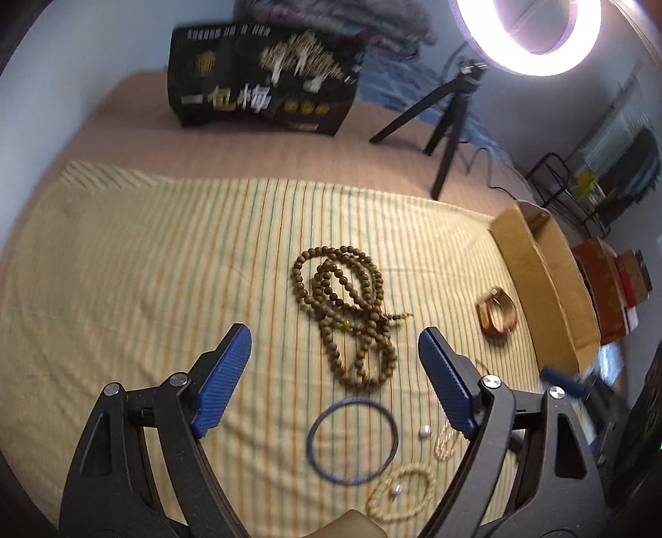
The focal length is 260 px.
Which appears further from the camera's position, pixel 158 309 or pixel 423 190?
pixel 423 190

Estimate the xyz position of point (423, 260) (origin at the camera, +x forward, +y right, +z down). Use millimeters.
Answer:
(257, 97, -1)

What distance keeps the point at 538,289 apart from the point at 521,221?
3.67 inches

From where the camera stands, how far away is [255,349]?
0.17 m

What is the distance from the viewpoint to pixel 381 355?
0.19 metres

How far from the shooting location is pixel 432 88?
2.597 feet

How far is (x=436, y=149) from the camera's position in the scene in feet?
1.38

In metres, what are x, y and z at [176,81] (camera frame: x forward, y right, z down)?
(0.199, -0.180, -0.209)

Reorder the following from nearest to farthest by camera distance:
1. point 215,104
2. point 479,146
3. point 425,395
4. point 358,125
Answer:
point 425,395, point 215,104, point 358,125, point 479,146

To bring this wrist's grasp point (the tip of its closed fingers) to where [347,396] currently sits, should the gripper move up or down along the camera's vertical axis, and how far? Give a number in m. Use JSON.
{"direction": "down", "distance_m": 0.065}

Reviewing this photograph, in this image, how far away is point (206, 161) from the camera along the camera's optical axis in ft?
0.79

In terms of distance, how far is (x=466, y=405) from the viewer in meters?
0.06

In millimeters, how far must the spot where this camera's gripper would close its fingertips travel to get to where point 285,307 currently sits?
70

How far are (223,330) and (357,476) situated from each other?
0.491 ft

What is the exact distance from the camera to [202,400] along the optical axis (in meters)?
0.06

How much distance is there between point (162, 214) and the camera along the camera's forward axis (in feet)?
0.63

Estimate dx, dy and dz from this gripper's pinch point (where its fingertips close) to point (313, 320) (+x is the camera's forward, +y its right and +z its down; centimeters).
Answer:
(6.2, -1.4, 1.1)

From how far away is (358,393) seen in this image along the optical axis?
0.568 feet

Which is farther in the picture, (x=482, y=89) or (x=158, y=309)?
(x=482, y=89)

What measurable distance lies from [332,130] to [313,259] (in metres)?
0.21

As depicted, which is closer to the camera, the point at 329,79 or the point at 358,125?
the point at 329,79

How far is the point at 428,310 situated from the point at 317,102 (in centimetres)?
27.1

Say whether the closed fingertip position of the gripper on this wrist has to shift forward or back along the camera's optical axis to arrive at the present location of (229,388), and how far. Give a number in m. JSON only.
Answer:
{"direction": "back", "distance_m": 0.051}

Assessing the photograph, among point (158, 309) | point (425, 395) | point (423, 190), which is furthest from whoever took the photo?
point (423, 190)

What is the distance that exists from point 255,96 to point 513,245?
0.38 metres

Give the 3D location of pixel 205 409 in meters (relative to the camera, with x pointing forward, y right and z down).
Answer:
(0.060, -0.038, 0.045)

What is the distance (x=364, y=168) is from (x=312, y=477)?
0.33 meters
